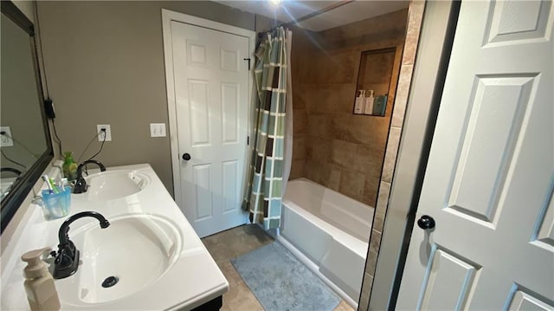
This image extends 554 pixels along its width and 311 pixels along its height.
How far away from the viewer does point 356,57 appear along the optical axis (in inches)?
91.0

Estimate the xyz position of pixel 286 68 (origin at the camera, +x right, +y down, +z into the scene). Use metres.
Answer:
(0.09, -0.78, 2.00)

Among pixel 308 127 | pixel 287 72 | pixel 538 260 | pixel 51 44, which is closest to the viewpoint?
pixel 538 260

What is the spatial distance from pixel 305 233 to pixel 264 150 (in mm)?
850

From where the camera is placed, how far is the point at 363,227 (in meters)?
2.26

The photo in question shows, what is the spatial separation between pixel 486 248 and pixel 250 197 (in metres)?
1.89

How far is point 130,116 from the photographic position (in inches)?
68.4

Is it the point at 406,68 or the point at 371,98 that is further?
the point at 371,98

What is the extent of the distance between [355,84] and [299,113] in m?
0.77

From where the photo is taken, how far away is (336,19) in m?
2.23

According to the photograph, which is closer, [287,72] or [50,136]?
[50,136]

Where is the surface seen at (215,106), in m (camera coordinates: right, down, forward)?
(-0.57, -0.45, 2.09)

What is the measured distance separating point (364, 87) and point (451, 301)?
1.87 metres

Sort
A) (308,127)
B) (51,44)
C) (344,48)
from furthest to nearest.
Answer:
(308,127), (344,48), (51,44)

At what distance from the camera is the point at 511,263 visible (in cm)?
85

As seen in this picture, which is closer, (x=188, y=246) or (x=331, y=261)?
(x=188, y=246)

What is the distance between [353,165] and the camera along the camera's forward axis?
8.03ft

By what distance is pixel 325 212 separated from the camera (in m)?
2.65

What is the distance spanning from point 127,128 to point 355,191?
2.24 metres

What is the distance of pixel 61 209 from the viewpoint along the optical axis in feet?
3.23

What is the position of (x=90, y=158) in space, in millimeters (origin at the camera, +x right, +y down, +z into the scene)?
(-1384, 26, 1652)

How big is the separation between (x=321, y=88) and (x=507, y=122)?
2.04m

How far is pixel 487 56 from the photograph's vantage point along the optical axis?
0.83m
